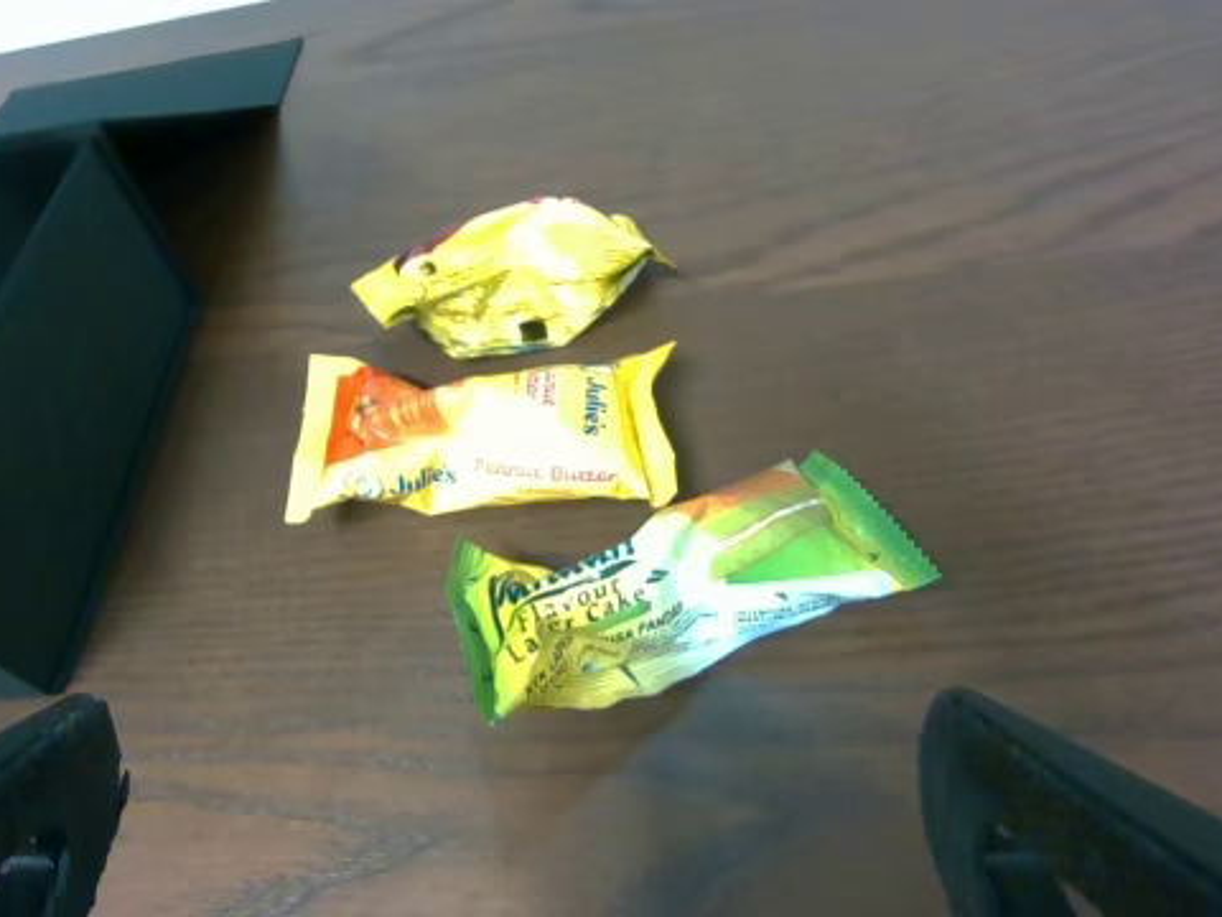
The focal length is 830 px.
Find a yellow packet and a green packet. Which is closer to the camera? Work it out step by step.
Yellow packet: pixel (540, 434), depth ≈ 25.2 cm
Green packet: pixel (754, 556), depth ≈ 20.9 cm
Compare the depths: 20.9 < 25.2
Answer: green packet
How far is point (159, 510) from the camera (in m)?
0.283
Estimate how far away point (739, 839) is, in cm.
19.0
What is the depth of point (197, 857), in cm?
20.9
